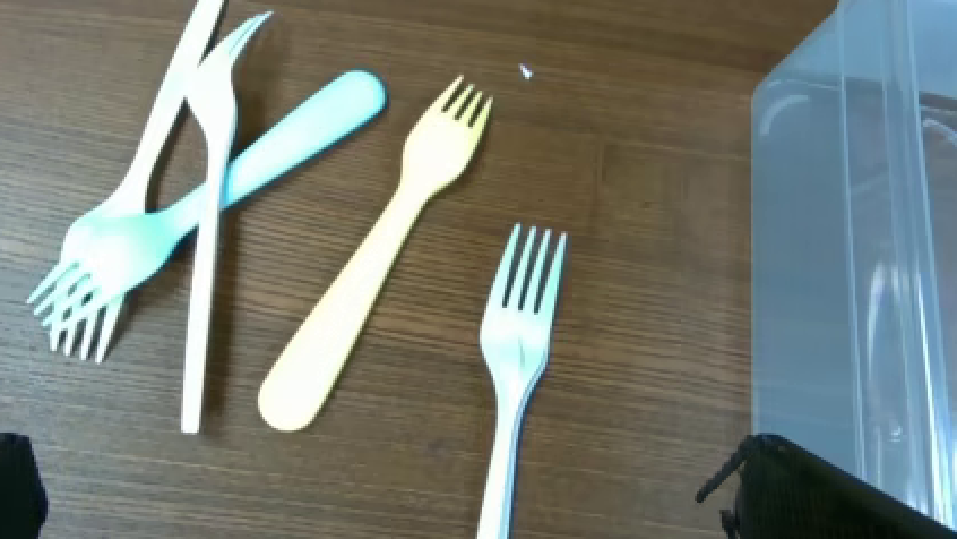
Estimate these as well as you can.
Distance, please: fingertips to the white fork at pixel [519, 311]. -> Roughly 194 millimetres
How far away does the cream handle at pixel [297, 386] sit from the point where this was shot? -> Roughly 266 millimetres
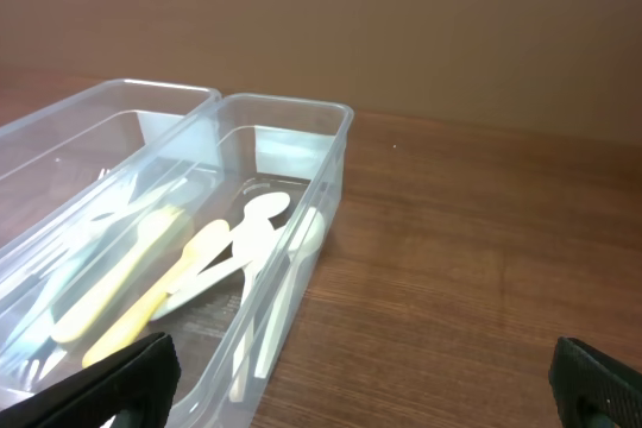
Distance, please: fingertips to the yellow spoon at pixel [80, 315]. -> Roughly 282 millimetres
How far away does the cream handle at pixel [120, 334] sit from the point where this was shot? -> Roughly 255 millimetres
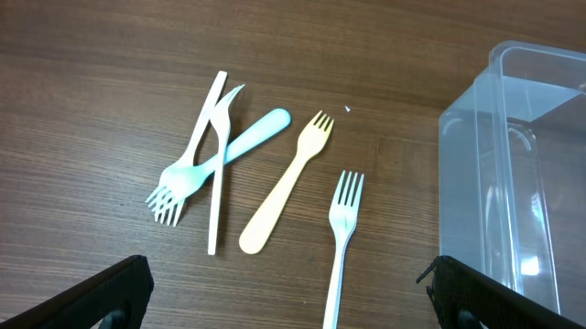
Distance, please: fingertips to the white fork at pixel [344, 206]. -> Roughly 193 millimetres
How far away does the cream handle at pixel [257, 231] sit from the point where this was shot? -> Roughly 267 millimetres
